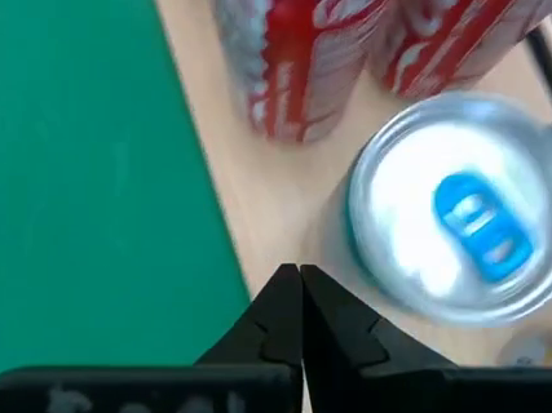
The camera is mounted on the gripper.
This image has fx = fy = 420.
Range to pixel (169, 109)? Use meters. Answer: Roughly 0.289 m from the viewpoint.
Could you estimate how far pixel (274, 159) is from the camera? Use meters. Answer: I'd estimate 0.236 m.
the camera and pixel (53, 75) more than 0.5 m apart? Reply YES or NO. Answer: NO
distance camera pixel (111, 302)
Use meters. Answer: 0.262 m or so.
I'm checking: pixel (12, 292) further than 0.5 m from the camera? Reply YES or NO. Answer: NO
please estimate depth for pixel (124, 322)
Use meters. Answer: 0.260 m, roughly.
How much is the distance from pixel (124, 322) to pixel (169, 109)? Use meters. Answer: Approximately 0.146 m.
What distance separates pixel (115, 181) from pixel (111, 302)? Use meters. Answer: About 0.080 m apart.
